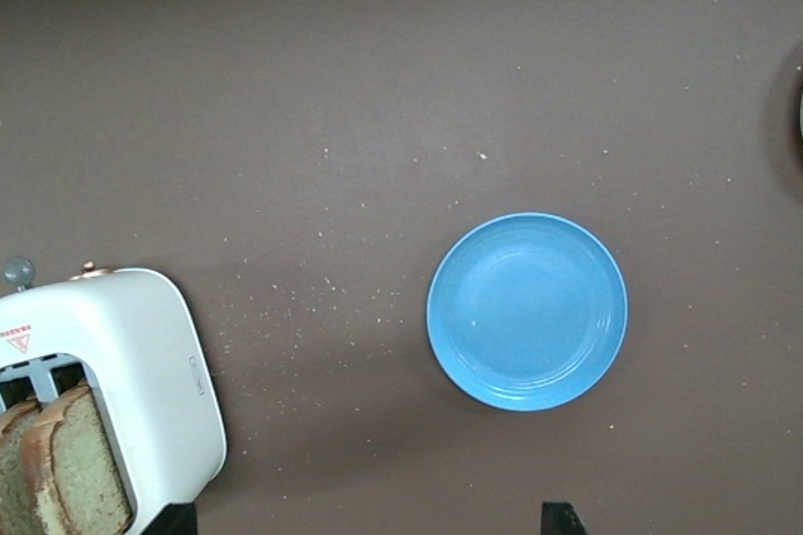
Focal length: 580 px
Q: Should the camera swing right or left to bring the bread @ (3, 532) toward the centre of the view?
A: Left.
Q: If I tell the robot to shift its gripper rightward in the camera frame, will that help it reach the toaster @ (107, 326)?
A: No.
